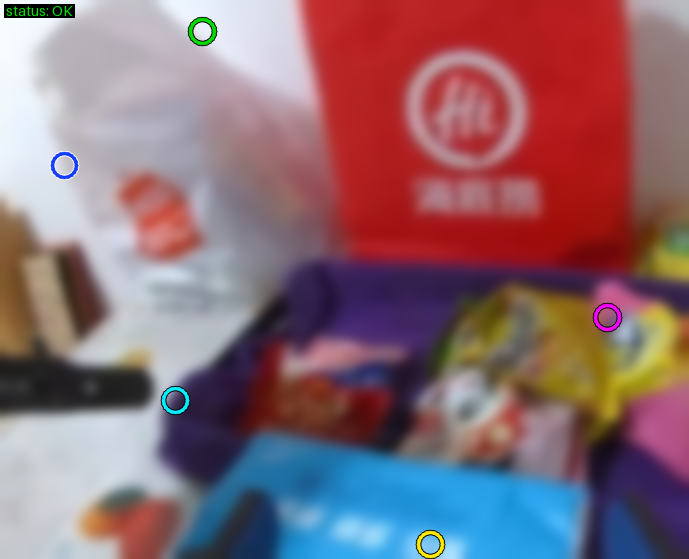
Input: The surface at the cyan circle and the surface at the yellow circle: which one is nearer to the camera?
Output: the surface at the yellow circle
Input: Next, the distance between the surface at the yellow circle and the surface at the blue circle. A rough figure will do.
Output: 49 centimetres
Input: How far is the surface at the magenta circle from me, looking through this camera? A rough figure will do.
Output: 27 centimetres
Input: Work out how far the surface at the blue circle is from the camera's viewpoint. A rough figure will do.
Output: 48 centimetres
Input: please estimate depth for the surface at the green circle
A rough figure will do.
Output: 55 centimetres
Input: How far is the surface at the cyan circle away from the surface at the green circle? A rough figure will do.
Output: 43 centimetres
